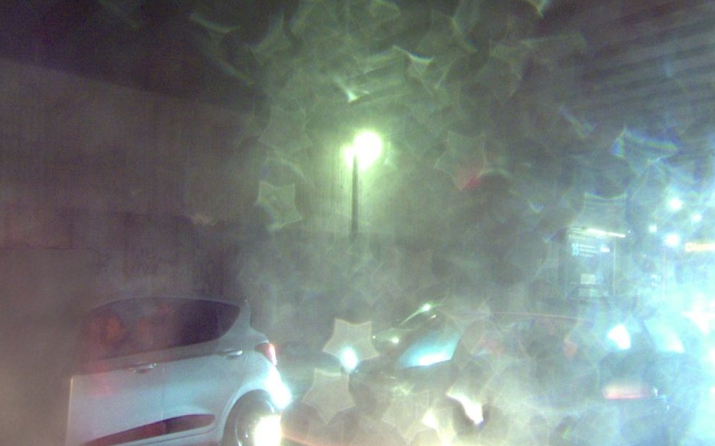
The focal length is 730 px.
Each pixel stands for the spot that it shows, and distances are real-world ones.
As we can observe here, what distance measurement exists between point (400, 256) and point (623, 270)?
13.2 metres

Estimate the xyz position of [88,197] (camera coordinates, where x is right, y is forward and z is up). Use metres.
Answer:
(-4.50, 11.77, 0.42)

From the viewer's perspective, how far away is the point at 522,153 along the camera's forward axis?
21952 mm

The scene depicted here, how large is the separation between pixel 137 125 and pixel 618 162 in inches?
636

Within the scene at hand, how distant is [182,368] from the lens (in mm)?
5700

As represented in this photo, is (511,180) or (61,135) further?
(511,180)

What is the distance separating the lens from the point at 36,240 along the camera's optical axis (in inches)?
435

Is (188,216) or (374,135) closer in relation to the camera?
(188,216)

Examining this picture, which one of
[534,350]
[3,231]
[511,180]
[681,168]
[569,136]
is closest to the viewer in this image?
[534,350]

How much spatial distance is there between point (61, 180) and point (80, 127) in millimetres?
927

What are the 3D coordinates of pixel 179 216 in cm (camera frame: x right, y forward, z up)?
(-326, 1312, 12)

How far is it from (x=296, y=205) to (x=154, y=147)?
11.9 ft

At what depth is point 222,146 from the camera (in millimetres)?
13991

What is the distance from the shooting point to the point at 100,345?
522cm

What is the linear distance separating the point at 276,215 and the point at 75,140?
4581 millimetres

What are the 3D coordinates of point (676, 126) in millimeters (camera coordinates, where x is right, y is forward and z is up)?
(7434, 18438, 2137)

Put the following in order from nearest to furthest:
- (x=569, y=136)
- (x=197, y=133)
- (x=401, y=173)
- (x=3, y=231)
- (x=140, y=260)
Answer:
(x=3, y=231)
(x=140, y=260)
(x=197, y=133)
(x=401, y=173)
(x=569, y=136)

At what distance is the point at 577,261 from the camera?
2502 centimetres

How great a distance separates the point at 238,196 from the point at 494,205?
945 cm

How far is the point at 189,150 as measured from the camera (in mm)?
13400

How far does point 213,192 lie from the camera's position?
13786 millimetres

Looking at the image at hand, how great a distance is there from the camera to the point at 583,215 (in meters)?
25.7

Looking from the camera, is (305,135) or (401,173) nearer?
(305,135)
